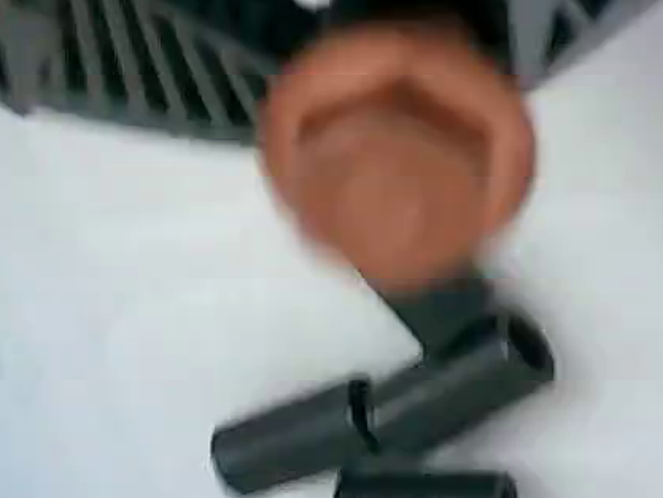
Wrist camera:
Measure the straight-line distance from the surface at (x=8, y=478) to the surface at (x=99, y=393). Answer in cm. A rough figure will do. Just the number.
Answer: 4
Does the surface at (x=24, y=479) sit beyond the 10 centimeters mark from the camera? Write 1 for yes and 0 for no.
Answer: 1
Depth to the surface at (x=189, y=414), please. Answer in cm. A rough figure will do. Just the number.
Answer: 29
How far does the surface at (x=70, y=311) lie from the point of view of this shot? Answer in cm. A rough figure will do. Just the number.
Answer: 29
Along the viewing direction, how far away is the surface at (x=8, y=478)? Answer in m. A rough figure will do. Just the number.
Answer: 0.26
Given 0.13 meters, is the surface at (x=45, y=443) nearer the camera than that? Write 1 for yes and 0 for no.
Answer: 0
